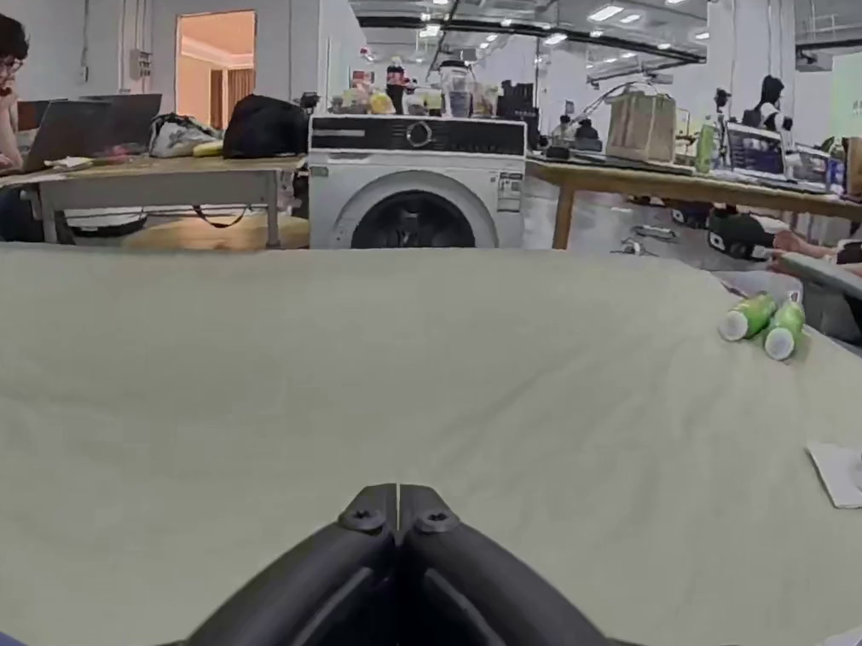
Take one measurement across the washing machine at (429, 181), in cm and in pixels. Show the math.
Actual size ~ 57.8 cm
Endpoints: (309, 181), (522, 181)
Size in pixels = 522 - 309 = 213 px
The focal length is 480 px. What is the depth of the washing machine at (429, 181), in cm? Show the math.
Depth = focal length * actual size / size in pixels = 480 * 57.8 / 213 = 130.3 cm
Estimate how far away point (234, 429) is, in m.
0.377
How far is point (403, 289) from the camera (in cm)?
74.2
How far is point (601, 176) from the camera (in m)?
1.220
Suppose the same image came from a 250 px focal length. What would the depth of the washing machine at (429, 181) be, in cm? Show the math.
Depth = focal length * actual size / size in pixels = 250 * 57.8 / 213 = 67.8 cm
